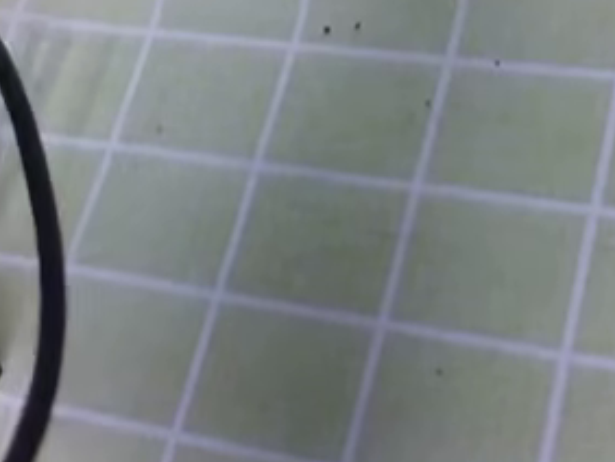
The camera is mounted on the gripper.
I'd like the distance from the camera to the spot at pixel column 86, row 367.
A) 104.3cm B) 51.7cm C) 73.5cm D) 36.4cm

D

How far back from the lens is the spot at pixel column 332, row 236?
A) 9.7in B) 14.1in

B

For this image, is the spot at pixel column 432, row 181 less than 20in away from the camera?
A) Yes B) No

A

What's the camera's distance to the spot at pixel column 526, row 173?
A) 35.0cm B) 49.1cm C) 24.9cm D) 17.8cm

A

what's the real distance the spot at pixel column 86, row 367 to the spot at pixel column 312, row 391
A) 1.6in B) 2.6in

B

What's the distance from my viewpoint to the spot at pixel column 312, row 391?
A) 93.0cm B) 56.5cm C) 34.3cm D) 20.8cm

C

